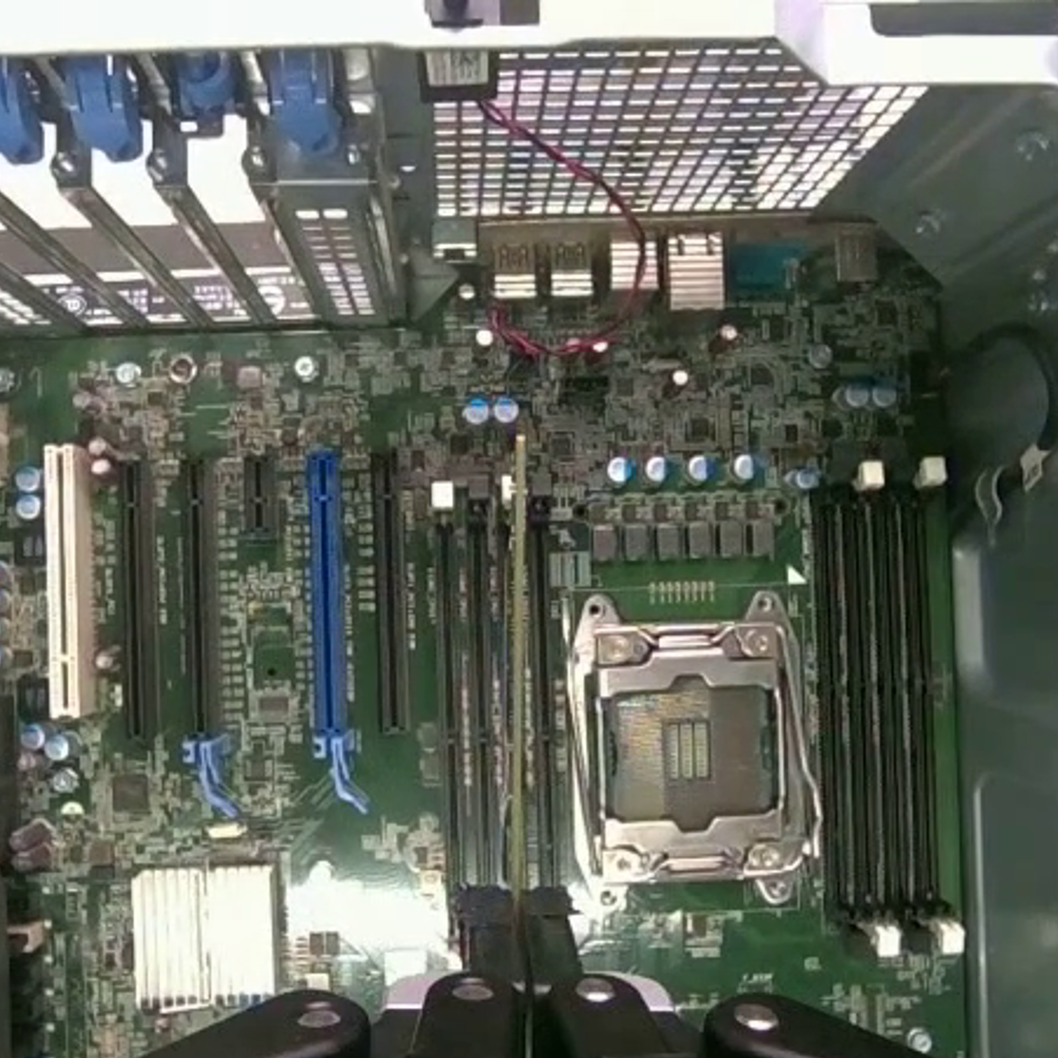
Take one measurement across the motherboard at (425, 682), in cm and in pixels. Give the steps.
Actual size ≈ 30.5 cm
Endpoints: (17, 704), (949, 654)
Size in the image = sqrt((949 - 17)^2 + (704 - 654)^2) = 933 px
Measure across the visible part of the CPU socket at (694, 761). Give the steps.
Actual size ≈ 8.2 cm
Endpoints: (691, 624), (698, 878)
Size in the image = sqrt((698 - 691)^2 + (878 - 624)^2) = 254 px
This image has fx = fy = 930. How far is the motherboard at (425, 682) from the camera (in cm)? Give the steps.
Distance = focal length * actual size / size in the image = 930 * 30.5 / 933 = 30.4 cm
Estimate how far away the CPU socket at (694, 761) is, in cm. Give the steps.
Distance = focal length * actual size / size in the image = 930 * 8.2 / 254 = 30.0 cm
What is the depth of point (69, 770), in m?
0.30
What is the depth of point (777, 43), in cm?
15.9
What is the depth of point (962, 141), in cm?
20.8
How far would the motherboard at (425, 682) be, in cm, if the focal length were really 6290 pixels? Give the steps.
Distance = focal length * actual size / size in the image = 6290 * 30.5 / 933 = 205.6 cm
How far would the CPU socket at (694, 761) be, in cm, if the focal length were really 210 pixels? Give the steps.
Distance = focal length * actual size / size in the image = 210 * 8.2 / 254 = 6.8 cm
